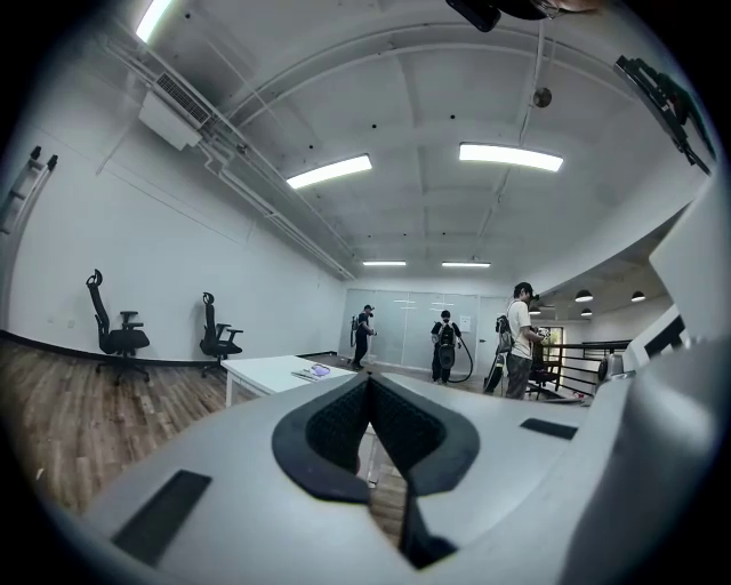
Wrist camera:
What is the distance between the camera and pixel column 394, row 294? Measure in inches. Around 212.1 inches.
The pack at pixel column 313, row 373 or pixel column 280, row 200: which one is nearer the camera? It's the pack at pixel column 313, row 373.
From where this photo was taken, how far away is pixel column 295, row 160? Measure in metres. 2.459 metres from the camera.
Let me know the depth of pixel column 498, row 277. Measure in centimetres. Around 443.6 centimetres.
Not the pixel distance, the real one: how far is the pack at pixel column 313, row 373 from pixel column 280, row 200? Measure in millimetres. Best guess: 3497 millimetres.
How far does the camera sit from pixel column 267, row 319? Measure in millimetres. Looks like 3189 millimetres.
